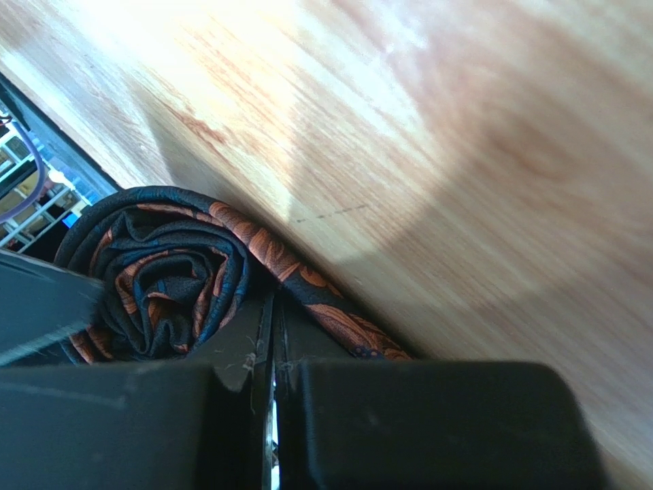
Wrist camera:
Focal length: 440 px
lens-to-roll at pixel x=154, y=276 distance: 12.7 cm
camera range to the surface at x=438, y=280: 7.7 cm
the surface at x=522, y=448 distance to camera: 3.2 cm
